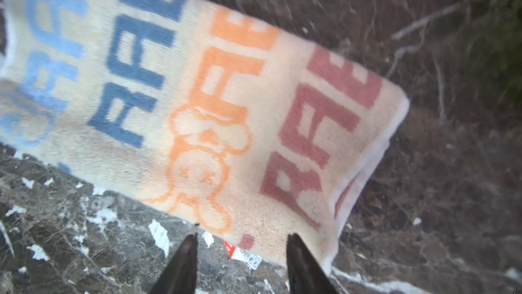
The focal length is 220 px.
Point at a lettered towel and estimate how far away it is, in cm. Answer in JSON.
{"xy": [202, 113], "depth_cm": 14.0}
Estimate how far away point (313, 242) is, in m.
0.127
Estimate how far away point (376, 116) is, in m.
0.121
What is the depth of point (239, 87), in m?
0.135
